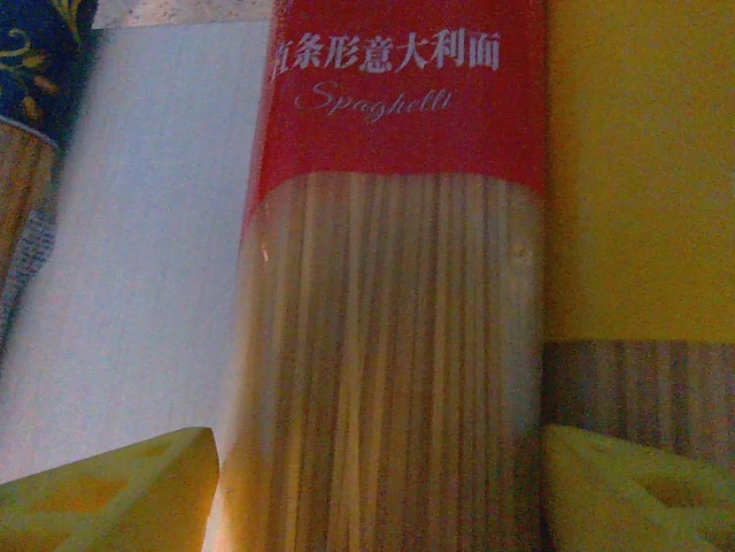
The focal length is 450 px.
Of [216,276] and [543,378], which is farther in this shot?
[216,276]

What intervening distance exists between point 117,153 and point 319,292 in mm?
102

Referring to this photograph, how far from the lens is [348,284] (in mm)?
99

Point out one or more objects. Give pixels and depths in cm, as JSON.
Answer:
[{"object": "long red spaghetti pack", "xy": [391, 289], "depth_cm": 9.7}]

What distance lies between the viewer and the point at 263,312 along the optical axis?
0.334 feet

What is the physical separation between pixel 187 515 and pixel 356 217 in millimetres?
68

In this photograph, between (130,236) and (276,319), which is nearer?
(276,319)

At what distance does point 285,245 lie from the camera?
0.345 feet

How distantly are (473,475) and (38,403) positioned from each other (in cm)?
12.7

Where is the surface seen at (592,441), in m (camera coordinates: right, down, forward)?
(0.040, 0.029, 0.080)

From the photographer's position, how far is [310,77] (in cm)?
11.6

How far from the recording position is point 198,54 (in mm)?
159

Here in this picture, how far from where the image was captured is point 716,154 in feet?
0.33

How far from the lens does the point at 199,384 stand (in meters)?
0.13

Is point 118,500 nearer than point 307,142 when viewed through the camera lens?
Yes

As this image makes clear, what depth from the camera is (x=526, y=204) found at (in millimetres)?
103

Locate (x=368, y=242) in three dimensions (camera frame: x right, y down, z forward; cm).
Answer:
(0.0, -0.9, 10.1)

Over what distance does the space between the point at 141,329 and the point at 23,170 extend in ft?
0.21
